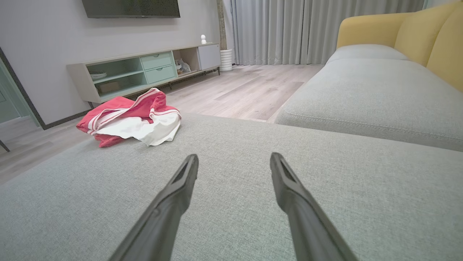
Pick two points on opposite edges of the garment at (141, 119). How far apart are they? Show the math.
Physical size ≈ 20.0 cm
Endpoints: (88, 133), (178, 110)
Size in pixels = √((178 − 88)² + (133 − 110)²) = 93 px
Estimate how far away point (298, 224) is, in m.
0.069
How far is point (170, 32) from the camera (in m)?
2.481
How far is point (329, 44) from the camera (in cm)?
290.8
